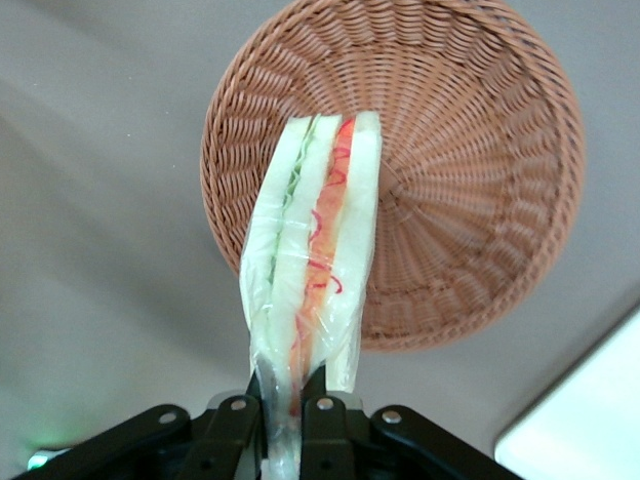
Prompt: the depth at point [175, 120]? Use inches. No need to be exact. Don't use digits.
Response: Fifteen inches.

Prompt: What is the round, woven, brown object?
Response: A wicker basket

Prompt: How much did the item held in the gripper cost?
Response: Can't tell from the photo

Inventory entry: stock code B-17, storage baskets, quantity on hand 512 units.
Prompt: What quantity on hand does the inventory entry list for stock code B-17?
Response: The entry lists 512 units on hand.

Prompt: Is it more than 10 inches from the camera to the wrapped sandwich at [311, 260]? (yes/no)
Response: No.

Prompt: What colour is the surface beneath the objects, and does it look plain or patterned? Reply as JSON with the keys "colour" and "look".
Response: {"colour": "grey", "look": "plain"}

